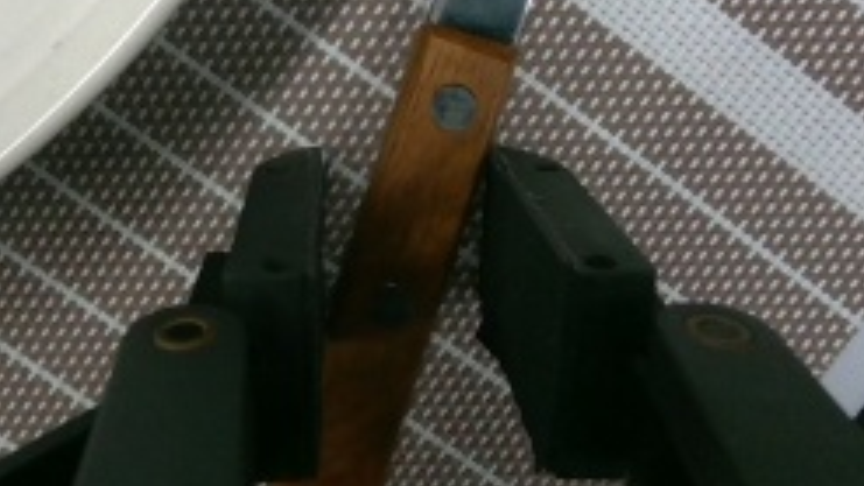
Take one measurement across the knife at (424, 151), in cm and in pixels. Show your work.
True span ≈ 1.2 cm
Edges: (383, 139), (480, 169)
Span in pixels = sqrt((480 - 383)^2 + (169 - 139)^2) = 102 px
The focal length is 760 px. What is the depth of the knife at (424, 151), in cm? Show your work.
Depth = focal length * true span / span in pixels = 760 * 1.2 / 102 = 8.9 cm
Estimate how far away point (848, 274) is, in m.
0.113
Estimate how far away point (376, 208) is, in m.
0.090
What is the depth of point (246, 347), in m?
0.067
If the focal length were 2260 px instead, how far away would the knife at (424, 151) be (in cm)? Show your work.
Depth = focal length * true span / span in pixels = 2260 * 1.2 / 102 = 26.6 cm
